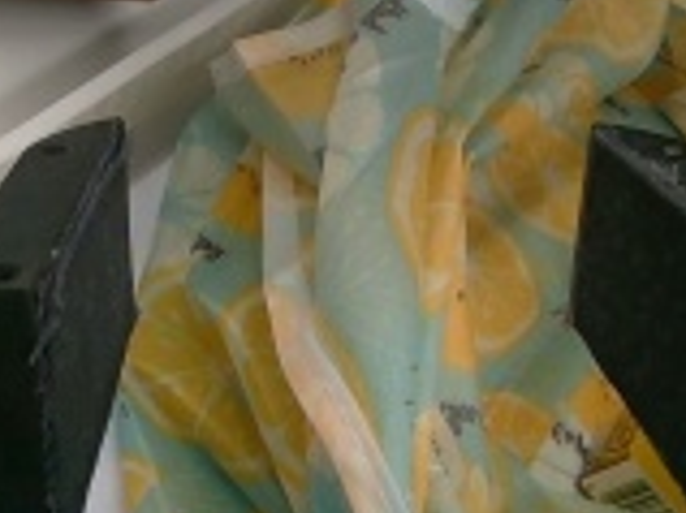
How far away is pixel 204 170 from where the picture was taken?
0.226 m

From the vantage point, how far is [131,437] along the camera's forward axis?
0.194 m

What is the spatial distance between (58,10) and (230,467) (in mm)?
130

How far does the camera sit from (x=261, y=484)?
0.195 meters

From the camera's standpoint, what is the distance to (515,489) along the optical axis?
18.5 cm

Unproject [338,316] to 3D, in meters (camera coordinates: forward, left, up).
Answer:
(0.153, 0.001, -0.010)

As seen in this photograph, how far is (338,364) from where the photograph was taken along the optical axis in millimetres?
151

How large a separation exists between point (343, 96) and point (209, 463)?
0.084 metres

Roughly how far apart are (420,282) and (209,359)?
0.201 feet

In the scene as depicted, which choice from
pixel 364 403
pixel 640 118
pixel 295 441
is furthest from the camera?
pixel 640 118

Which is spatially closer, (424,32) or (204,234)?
(424,32)

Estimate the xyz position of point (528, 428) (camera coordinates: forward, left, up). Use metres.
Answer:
(0.247, -0.046, -0.043)

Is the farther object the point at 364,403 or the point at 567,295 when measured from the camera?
the point at 567,295

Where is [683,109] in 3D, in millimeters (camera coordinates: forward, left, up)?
(337, -119, 52)

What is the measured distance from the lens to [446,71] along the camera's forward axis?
193mm

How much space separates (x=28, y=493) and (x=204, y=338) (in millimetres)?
129

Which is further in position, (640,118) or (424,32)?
(640,118)

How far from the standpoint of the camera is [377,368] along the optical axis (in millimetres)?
149

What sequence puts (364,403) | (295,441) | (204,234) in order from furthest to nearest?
(204,234), (295,441), (364,403)

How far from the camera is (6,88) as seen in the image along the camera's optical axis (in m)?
0.225

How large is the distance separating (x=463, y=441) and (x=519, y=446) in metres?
0.070

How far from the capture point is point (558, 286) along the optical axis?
0.919 feet

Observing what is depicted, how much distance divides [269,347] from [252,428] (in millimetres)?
20
